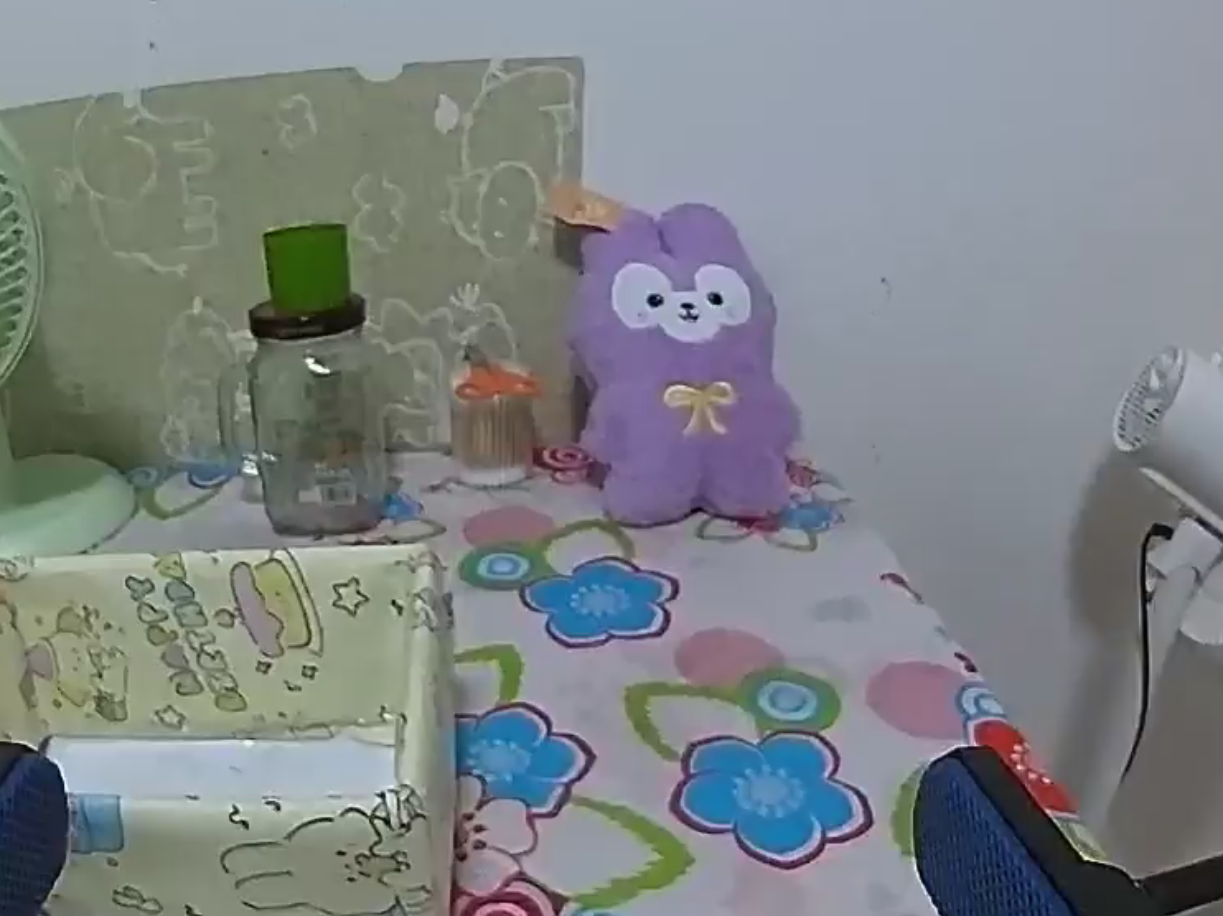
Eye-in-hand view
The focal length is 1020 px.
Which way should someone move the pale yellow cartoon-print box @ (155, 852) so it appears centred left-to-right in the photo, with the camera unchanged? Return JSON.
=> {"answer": "right"}
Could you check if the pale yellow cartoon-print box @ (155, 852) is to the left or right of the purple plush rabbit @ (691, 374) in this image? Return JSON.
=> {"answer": "left"}
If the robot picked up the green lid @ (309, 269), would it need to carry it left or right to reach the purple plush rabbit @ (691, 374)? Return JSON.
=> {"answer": "right"}
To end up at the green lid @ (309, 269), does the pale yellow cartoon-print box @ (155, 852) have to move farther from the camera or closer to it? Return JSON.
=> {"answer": "farther"}
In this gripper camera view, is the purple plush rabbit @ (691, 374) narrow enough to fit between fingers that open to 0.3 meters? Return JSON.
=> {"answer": true}
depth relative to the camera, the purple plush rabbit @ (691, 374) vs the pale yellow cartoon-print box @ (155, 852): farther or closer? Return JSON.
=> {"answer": "farther"}
